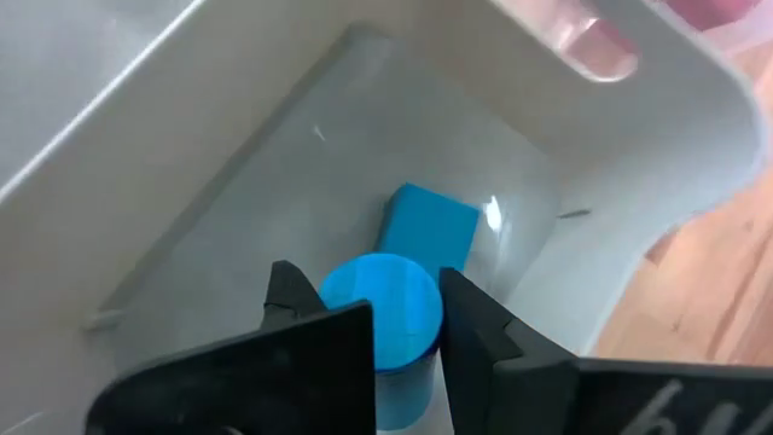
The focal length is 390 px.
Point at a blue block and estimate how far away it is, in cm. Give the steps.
Position in the image: (430, 222)
Edge pixels: (384, 218), (469, 249)
Apparent size = √((469 − 384)² + (249 − 218)²) = 90 px
Actual size ≈ 3.2 cm
Distance = focal length × actual size ÷ apparent size = 390 × 3.2 ÷ 90 = 13.9 cm
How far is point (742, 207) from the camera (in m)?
0.200
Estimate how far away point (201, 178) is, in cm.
14.0
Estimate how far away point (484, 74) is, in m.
0.158
